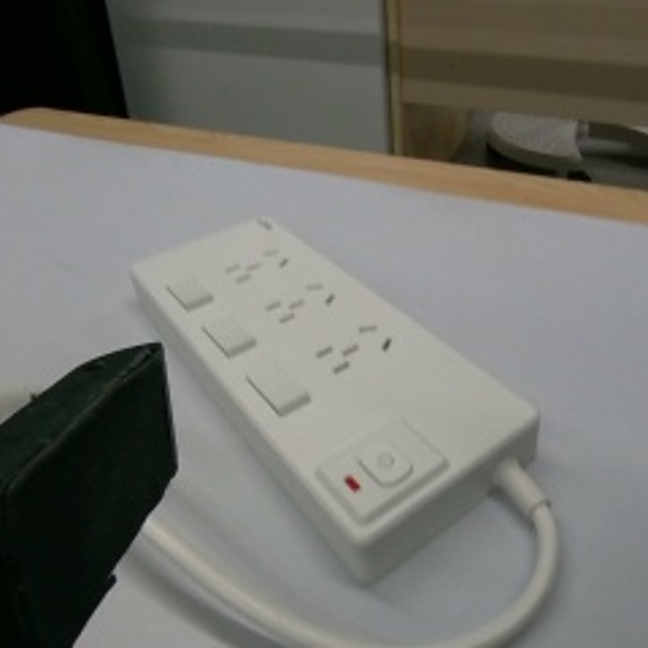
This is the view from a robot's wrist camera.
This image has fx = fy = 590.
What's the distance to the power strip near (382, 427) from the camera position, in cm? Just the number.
21.2
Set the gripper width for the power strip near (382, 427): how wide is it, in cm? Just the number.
8.5
